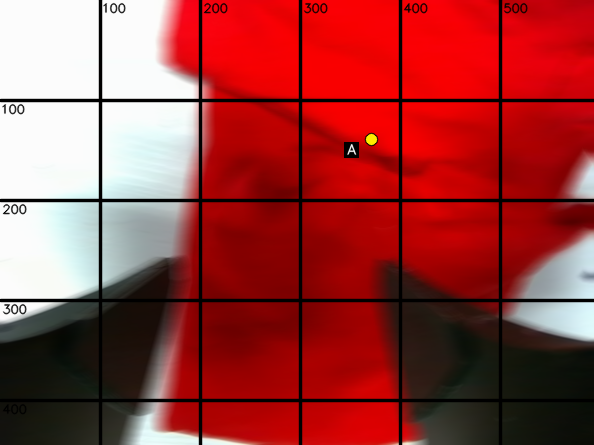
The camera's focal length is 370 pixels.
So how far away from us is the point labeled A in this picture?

~18.6 centimeters

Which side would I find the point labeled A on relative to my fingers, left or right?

Right

